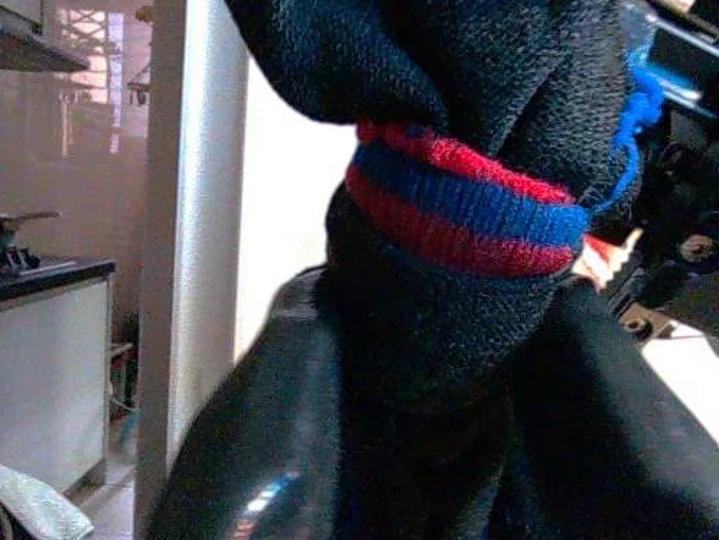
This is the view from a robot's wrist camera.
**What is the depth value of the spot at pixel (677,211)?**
~9.6 centimetres

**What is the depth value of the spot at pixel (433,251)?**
~6.8 centimetres

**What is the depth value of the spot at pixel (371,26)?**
~6.5 centimetres

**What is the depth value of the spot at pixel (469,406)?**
~8.1 centimetres

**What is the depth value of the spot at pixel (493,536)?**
~9.3 centimetres

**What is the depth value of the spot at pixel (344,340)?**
~8.1 centimetres

